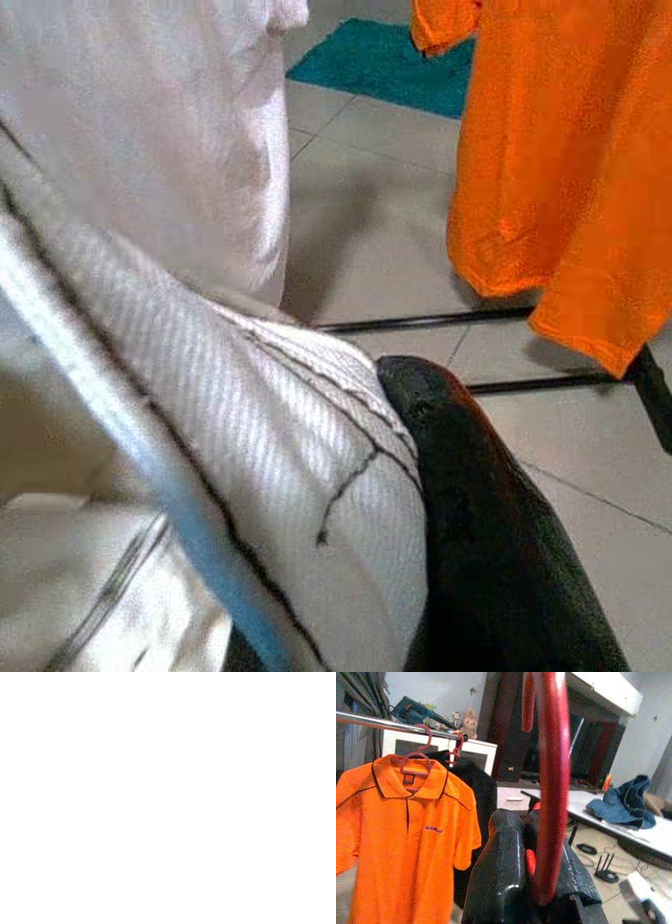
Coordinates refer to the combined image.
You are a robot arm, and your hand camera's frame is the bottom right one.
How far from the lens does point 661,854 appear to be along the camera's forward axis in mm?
634

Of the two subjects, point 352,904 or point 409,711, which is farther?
point 409,711

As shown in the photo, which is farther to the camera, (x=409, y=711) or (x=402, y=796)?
(x=409, y=711)

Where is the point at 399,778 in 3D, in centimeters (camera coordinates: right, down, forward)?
(-28.1, -5.7, 56.5)

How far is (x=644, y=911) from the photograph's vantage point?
19.9cm

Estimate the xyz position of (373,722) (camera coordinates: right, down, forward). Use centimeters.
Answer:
(-26.4, -15.6, 42.6)

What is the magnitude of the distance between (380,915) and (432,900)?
0.495 feet

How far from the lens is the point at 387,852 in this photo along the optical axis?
606 mm

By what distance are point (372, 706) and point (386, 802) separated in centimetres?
72.3

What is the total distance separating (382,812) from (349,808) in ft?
0.240

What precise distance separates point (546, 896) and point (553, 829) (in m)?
0.019

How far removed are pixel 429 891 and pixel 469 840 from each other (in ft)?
0.675

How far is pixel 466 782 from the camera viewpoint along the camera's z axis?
0.720 metres

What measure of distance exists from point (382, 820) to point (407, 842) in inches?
3.99

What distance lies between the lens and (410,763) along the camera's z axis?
576 millimetres

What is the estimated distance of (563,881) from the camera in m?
0.061

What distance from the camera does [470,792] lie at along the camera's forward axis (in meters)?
0.652

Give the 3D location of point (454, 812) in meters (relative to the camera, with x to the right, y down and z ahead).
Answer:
(-0.150, 0.041, 0.643)

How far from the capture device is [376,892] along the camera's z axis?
0.623 metres

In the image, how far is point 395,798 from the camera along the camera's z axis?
563 millimetres
